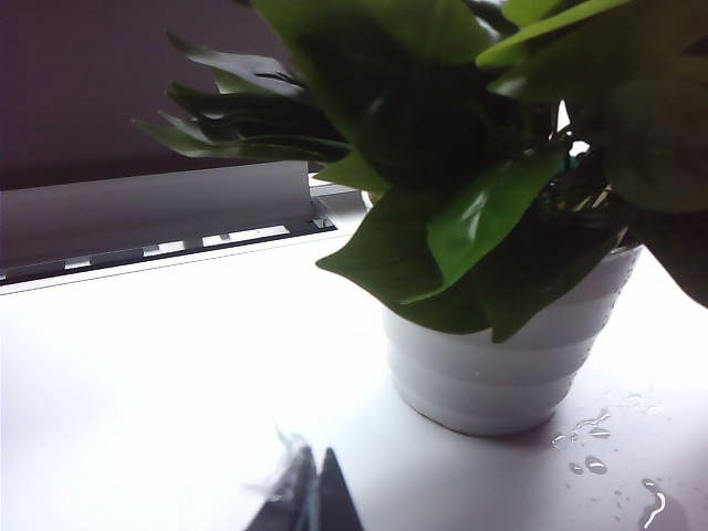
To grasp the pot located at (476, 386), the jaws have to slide right.
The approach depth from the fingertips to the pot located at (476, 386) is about 0.15 metres.
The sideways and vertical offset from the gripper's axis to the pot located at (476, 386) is 0.07 metres to the right and 0.11 metres down.
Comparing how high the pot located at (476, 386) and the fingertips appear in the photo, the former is higher.
